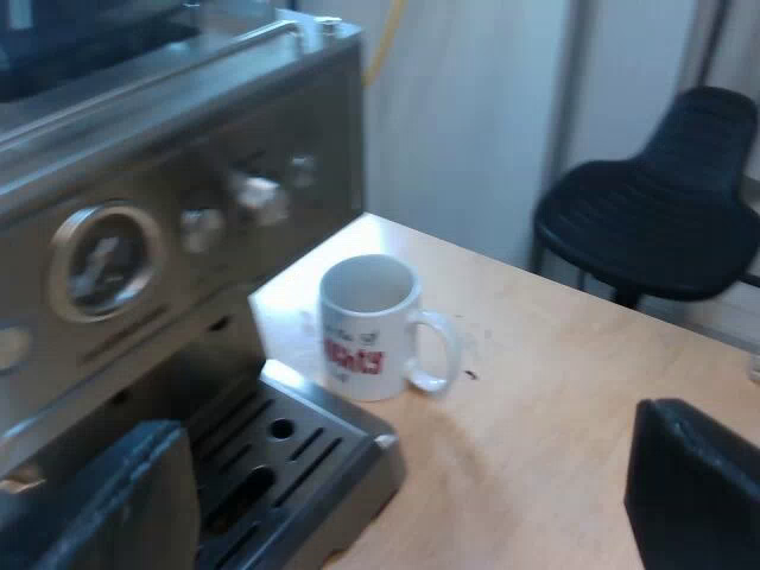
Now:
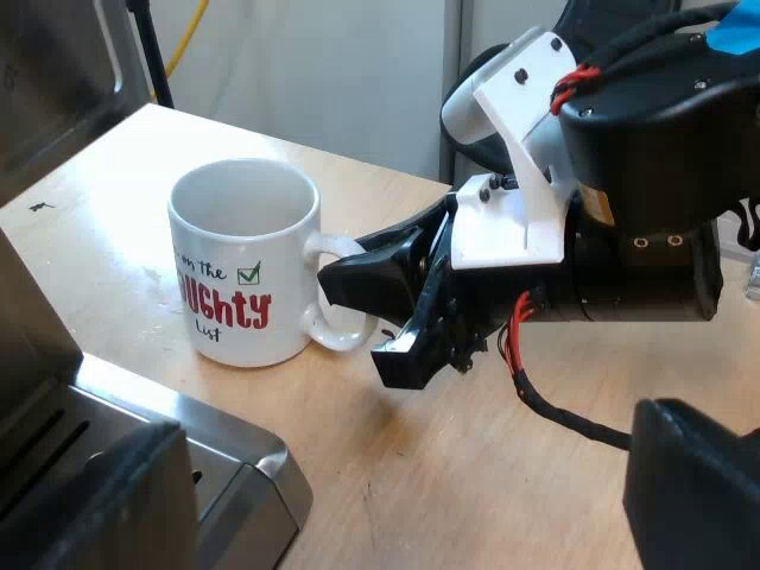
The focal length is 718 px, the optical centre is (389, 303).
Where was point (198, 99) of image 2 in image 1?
hidden
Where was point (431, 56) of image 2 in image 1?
[530, 164]
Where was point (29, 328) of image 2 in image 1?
[244, 336]
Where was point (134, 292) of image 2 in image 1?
[292, 327]
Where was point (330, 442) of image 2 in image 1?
[421, 442]
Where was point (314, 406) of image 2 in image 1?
[412, 417]
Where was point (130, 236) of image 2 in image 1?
[290, 288]
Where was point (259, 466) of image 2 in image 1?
[377, 440]
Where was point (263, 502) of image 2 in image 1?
[378, 462]
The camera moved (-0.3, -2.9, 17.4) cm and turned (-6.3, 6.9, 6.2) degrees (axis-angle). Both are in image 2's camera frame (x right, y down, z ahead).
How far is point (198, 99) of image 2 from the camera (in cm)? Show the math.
Match in image 1: hidden, so can't triangulate
Depth ≈ 146.5 cm
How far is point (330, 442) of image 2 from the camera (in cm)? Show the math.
Match in image 1: (421, 442)
Lens distortion: small
Without the rotation = (421, 442) rotated by (6.3, -6.9, -6.2) degrees = (345, 362)
Shift in y = 362 - 442 = -80 px
Pixels from centre = 362 - 303 = 59 px
Depth = (focal length · move down - pixels from centre · move ahead) / shift = (718 · (-2.9) - 59 · 17.4) / (-80) = (-2082.2 - 1026.6) / (-80) = -3108.8 / (-80) = 38.9 cm
